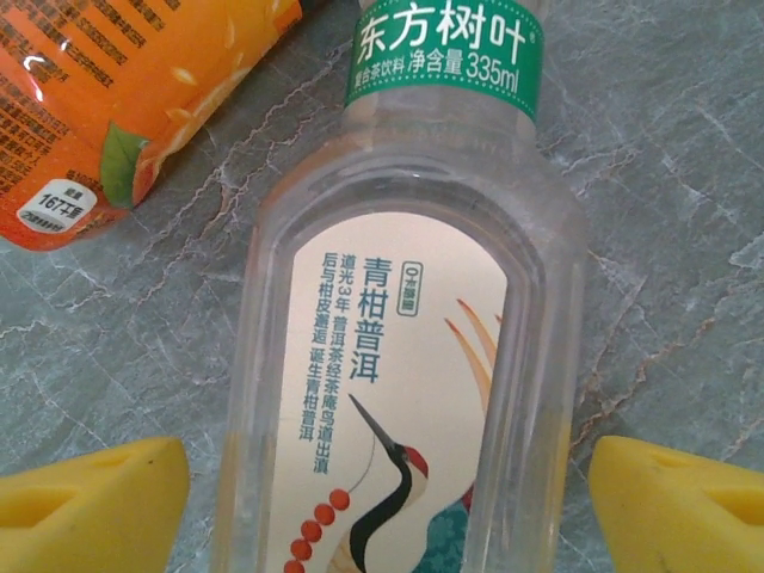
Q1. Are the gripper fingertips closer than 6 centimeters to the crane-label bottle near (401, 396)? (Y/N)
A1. Y

